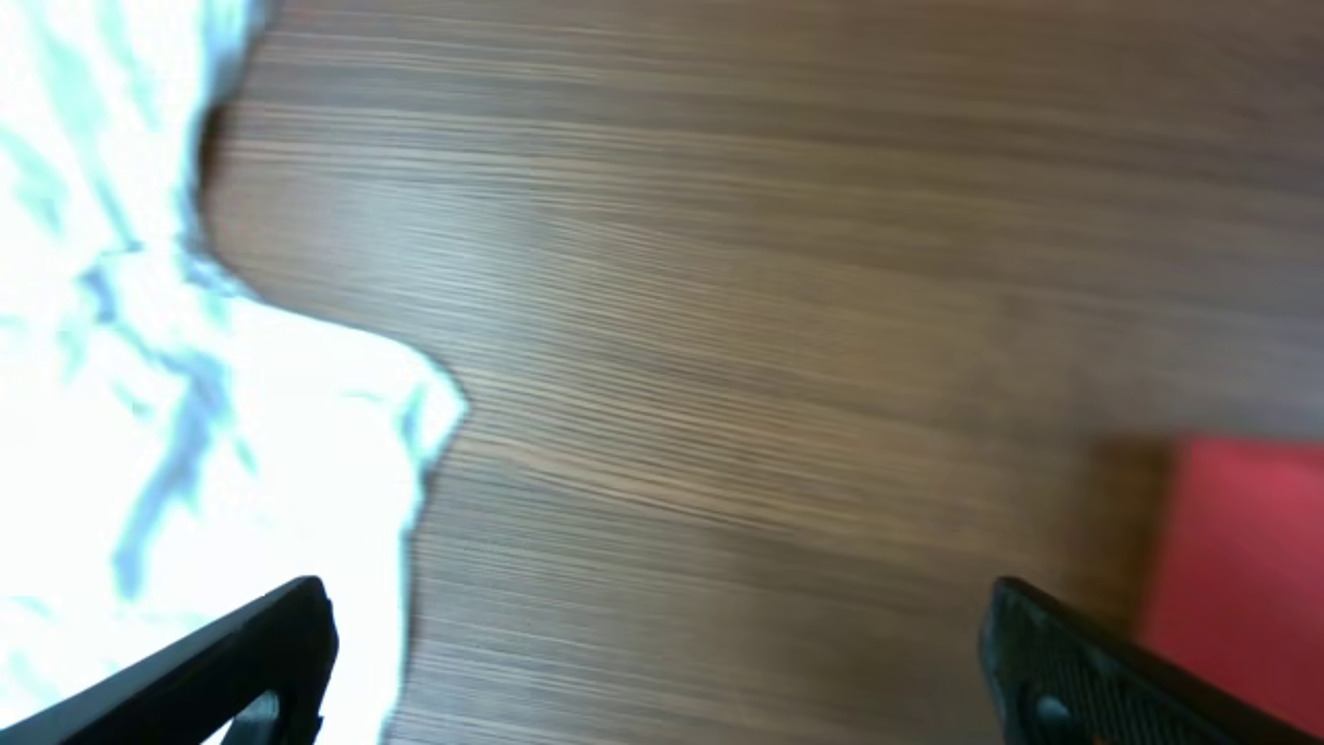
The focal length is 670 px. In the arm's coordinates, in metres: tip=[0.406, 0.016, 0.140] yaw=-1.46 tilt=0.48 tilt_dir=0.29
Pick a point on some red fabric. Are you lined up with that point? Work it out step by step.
Red fabric: pixel (1234, 611)
Spot straight below the gripper: (697, 474)
Offset right in the image: about 0.180 m
Offset up in the image: about -0.042 m
Image right, in the arm's axes = (cos(yaw), sin(yaw)) = (cos(-1.46), sin(-1.46)) = (0.111, -0.994)
Image up, in the arm's axes = (-sin(yaw), cos(yaw)) = (0.994, 0.111)
Move = offset right * image right + offset up * image up = 0.180 * (0.111, -0.994) + (-0.042) * (0.994, 0.111) = (-0.022, -0.184) m
Target = tip + move = (0.406, 0.016) + (-0.022, -0.184) = (0.384, -0.168) m
Distance to move = sqrt((-0.022)^2 + (-0.184)^2) = 0.185 m
Lined up (within 0.02 m)? 0.185 >= 0.02, so no
